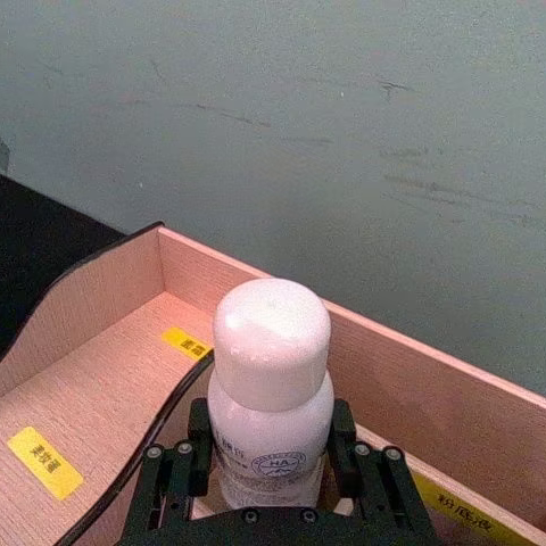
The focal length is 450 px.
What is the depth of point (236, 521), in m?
0.100
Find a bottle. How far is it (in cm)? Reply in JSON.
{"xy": [271, 389], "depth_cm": 12.0}
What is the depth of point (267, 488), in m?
0.145
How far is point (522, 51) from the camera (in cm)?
23.6
